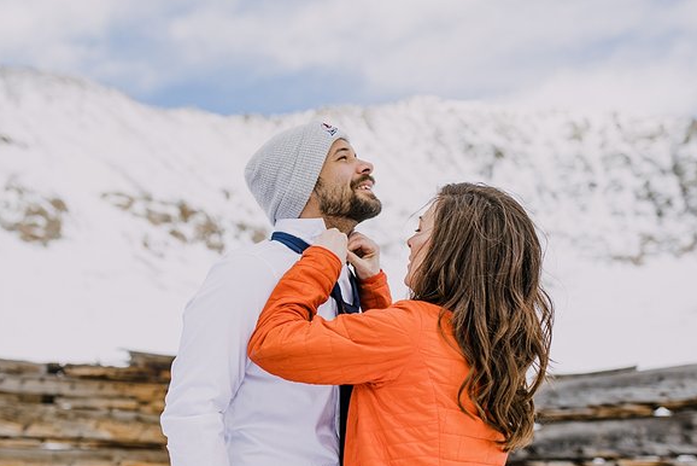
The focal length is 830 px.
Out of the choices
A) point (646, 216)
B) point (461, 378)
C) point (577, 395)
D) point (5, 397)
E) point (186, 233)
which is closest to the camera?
point (461, 378)

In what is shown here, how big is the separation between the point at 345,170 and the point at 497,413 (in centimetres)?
85

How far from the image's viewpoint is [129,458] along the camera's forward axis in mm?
6122

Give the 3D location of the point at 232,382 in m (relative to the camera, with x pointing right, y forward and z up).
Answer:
(-0.29, 2.06, -0.38)

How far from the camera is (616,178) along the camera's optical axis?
6970cm

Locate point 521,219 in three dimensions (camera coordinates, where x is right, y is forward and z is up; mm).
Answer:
(439, 2158, 33)

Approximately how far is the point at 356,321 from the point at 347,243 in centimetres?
40

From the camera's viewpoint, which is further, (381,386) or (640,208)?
(640,208)

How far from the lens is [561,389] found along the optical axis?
713 centimetres

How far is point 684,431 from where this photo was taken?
6.36 meters

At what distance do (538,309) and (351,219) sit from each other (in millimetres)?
590

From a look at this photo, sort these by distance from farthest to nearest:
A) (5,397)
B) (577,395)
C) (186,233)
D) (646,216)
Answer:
1. (646,216)
2. (186,233)
3. (577,395)
4. (5,397)

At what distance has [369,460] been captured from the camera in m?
1.90

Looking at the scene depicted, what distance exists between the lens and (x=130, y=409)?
635 cm

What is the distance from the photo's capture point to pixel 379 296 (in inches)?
97.1

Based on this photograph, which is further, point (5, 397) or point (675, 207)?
point (675, 207)

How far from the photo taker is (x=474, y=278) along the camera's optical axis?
6.73 ft

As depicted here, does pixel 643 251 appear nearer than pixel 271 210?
No

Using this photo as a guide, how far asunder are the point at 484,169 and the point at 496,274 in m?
63.1

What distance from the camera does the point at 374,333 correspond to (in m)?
1.90

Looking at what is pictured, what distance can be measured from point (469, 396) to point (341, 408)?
45 cm

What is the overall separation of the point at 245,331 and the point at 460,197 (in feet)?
2.14

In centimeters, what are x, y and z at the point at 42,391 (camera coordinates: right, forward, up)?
(-229, 599, -119)
